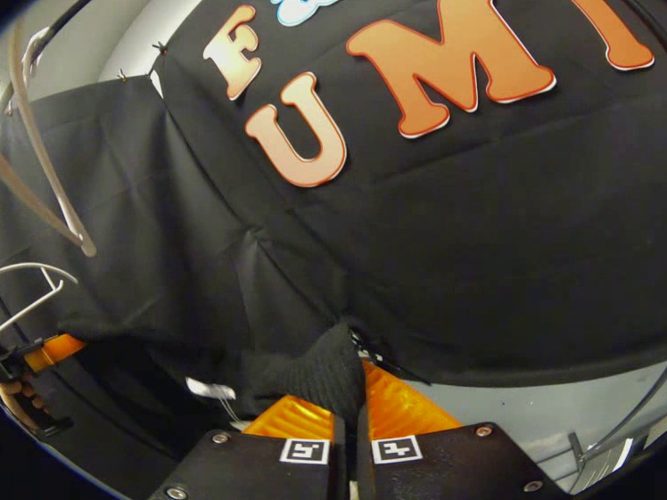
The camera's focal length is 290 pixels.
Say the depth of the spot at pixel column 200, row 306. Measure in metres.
~1.027 metres
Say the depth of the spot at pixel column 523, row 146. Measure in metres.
~0.426 metres
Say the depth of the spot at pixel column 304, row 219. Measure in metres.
~0.872 metres
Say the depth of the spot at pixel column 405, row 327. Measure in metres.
~0.936 metres
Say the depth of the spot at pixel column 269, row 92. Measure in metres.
~0.672 metres
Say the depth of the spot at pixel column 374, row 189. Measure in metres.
~0.665 metres
